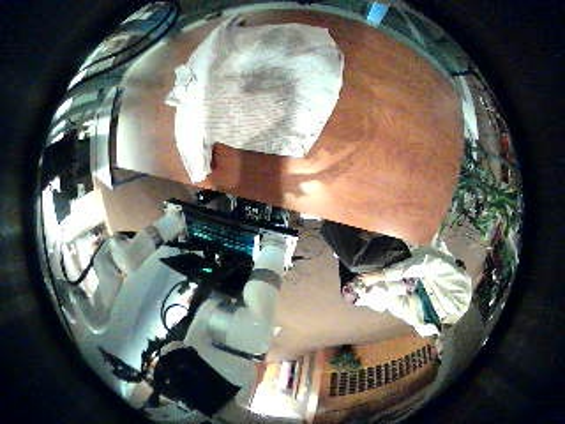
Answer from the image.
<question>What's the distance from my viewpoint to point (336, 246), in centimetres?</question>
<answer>About 71.0 centimetres.</answer>
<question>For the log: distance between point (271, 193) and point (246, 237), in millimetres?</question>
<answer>About 223 millimetres.</answer>
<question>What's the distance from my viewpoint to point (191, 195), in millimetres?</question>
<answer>About 1259 millimetres.</answer>
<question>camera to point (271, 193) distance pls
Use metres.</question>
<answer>About 0.333 metres.</answer>
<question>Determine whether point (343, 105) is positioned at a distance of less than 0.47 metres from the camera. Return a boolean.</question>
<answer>True</answer>
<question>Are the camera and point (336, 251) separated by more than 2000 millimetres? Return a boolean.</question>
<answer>False</answer>
